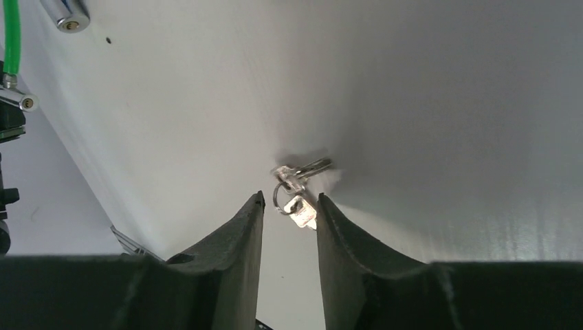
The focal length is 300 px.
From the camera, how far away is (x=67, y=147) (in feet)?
2.16

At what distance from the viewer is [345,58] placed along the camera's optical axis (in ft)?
0.36

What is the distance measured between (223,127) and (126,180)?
0.32m

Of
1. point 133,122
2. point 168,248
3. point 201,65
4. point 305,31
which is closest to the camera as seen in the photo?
point 305,31

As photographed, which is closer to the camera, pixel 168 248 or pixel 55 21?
pixel 55 21

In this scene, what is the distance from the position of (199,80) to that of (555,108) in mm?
168

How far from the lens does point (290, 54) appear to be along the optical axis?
126 millimetres

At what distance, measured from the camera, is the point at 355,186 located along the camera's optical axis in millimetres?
138

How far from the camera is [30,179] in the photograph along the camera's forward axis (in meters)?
0.68

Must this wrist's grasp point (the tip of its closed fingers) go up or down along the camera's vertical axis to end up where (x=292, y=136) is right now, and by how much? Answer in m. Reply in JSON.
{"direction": "up", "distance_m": 0.031}

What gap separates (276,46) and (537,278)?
0.397ft

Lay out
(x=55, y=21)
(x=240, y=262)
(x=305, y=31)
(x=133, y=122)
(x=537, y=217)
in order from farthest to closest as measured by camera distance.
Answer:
1. (x=133, y=122)
2. (x=55, y=21)
3. (x=305, y=31)
4. (x=537, y=217)
5. (x=240, y=262)

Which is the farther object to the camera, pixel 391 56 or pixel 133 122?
pixel 133 122

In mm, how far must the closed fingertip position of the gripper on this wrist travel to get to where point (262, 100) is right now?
52

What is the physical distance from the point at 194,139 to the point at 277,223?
89 millimetres

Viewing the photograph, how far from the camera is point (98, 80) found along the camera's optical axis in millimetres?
303

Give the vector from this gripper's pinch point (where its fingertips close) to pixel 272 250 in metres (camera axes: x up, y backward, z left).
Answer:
(-0.048, -0.074, 0.015)

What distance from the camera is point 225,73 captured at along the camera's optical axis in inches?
6.37

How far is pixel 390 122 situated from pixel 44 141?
849mm

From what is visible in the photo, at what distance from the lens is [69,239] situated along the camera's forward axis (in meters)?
0.73

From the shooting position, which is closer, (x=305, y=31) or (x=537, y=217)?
(x=537, y=217)

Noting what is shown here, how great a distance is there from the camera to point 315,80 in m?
0.12

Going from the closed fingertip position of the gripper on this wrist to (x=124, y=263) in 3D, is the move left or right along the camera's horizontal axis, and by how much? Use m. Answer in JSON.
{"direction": "left", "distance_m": 0.018}

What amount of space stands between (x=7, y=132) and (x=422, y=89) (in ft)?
1.54

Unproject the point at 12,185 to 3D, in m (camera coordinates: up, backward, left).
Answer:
(-0.045, -0.655, 0.629)

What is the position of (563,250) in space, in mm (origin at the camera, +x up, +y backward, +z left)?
(-27, -92, -84)

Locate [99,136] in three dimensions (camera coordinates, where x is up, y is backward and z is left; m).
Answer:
(0.040, -0.412, 0.273)
